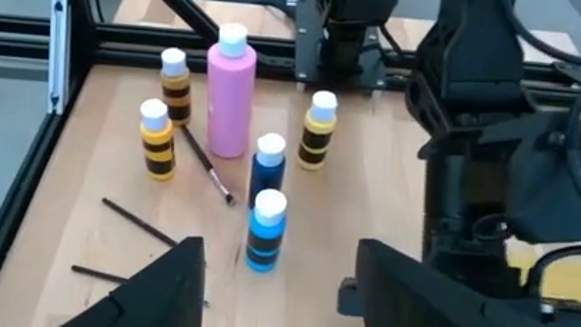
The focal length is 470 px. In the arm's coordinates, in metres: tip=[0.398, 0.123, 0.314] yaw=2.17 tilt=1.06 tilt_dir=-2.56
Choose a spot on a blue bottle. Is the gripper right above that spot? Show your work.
Blue bottle: at (267, 213)
Going straight down, the gripper lands: below the image
Gap right in the image: about 0.017 m
Gap up in the image: about 0.181 m
Image right, in the arm's axes = (cos(yaw), sin(yaw)) = (cos(2.17), sin(2.17)) = (-0.564, 0.826)
Image up, in the arm's axes = (-sin(yaw), cos(yaw)) = (-0.826, -0.564)
Move = gap right * image right + gap up * image up = 0.017 * (-0.564, 0.826) + 0.181 * (-0.826, -0.564) = (-0.159, -0.088) m
New position = tip + move = (0.398, 0.123) + (-0.159, -0.088) = (0.239, 0.035) m
Length of the move = sqrt((-0.159)^2 + (-0.088)^2) = 0.182 m
Lined up (within 0.02 m)? 0.182 >= 0.02, so no
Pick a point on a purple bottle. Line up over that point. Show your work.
Purple bottle: at (233, 56)
Going straight down, the gripper lands: below the image
Gap right in the image: about -0.016 m
Gap up in the image: about 0.334 m
Image right, in the arm's axes = (cos(yaw), sin(yaw)) = (cos(2.17), sin(2.17)) = (-0.564, 0.826)
Image up, in the arm's axes = (-sin(yaw), cos(yaw)) = (-0.826, -0.564)
Move = gap right * image right + gap up * image up = -0.016 * (-0.564, 0.826) + 0.334 * (-0.826, -0.564) = (-0.267, -0.202) m
New position = tip + move = (0.398, 0.123) + (-0.267, -0.202) = (0.131, -0.079) m
Length of the move = sqrt((-0.267)^2 + (-0.202)^2) = 0.335 m
Lined up to begin with (within 0.02 m)? 0.335 >= 0.02, so no
